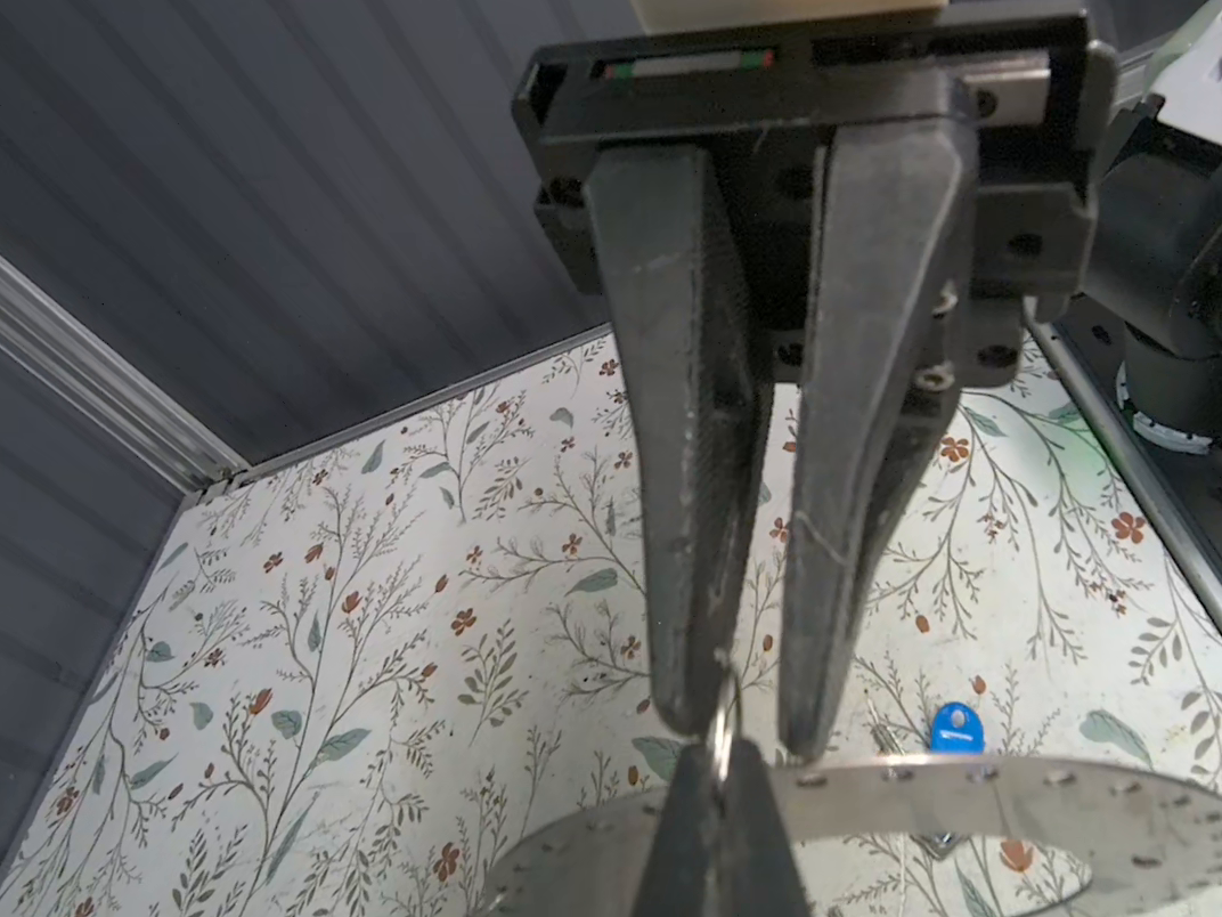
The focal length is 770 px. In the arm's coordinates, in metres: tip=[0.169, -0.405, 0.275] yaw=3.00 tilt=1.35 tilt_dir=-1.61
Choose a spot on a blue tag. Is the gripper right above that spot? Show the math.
Blue tag: at (953, 720)
Spot straight below the gripper: below the picture
Error right in the picture ≈ 0.005 m
Error up in the picture ≈ 0.111 m
Picture right, in the arm's axes = (cos(yaw), sin(yaw)) = (cos(3.00), sin(3.00)) = (-0.990, 0.141)
Picture up, in the arm's axes = (-sin(yaw), cos(yaw)) = (-0.141, -0.990)
Move = error right × picture right + error up × picture up = 0.005 × (-0.990, 0.141) + 0.111 × (-0.141, -0.990) = (-0.021, -0.109) m
Goal = tip + move = (0.169, -0.405) + (-0.021, -0.109) = (0.148, -0.514) m
Length of the move = √((-0.021)² + (-0.109)²) = 0.111 m
Lined up (within 0.02 m)? 0.111 ≥ 0.02, so no
